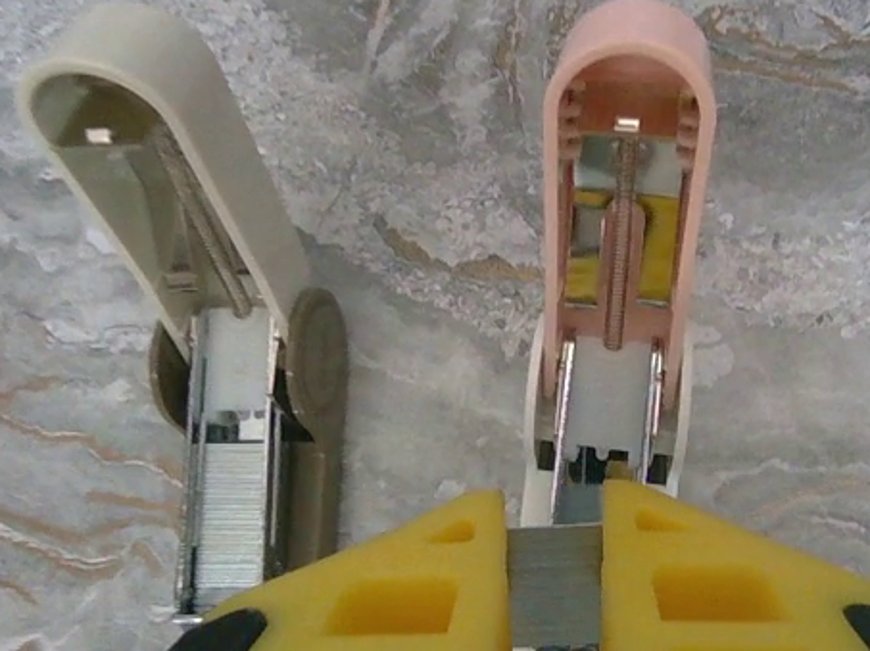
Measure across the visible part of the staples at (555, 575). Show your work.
Real size: about 1.5 cm
Edges: (555, 525), (555, 646)
Size in pixels = 646 - 525 = 121 px
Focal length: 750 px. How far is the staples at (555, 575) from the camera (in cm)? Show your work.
Depth = focal length * real size / size in pixels = 750 * 1.5 / 121 = 9.3 cm
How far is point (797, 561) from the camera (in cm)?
7.1
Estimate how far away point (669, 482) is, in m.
0.129
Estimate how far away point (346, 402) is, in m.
0.150
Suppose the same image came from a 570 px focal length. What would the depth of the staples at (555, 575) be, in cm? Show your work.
Depth = focal length * real size / size in pixels = 570 * 1.5 / 121 = 7.1 cm
